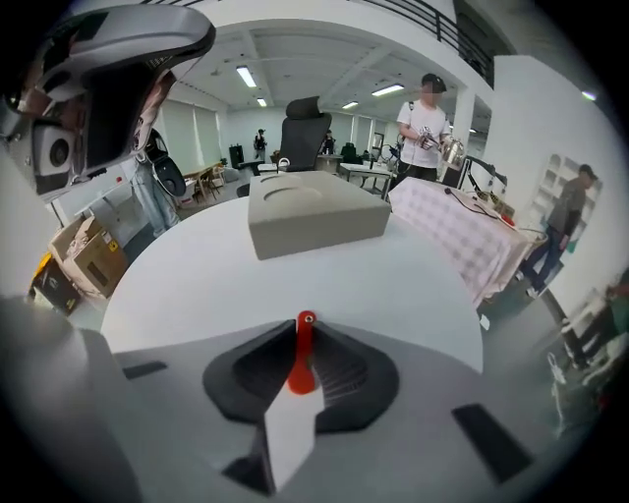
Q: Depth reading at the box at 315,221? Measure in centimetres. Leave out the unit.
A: 15.2
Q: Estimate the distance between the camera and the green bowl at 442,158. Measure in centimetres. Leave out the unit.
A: Not in view.
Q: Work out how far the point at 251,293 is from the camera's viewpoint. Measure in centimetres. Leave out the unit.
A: 13.0
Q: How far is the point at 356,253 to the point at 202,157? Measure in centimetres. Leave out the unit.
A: 542.4
